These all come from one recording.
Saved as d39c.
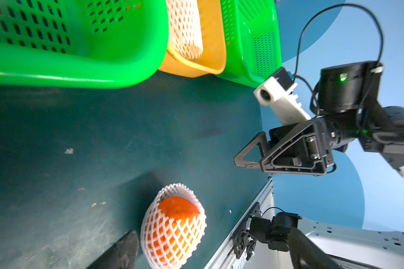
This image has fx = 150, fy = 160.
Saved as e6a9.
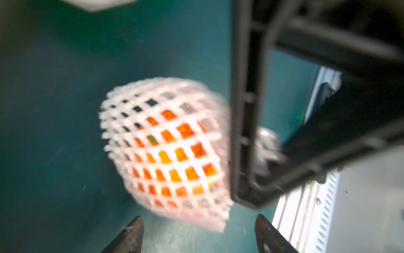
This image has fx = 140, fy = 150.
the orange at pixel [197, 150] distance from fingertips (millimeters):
44
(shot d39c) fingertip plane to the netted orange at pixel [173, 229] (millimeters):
49
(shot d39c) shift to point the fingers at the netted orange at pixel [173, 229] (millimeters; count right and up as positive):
(-46, -72)
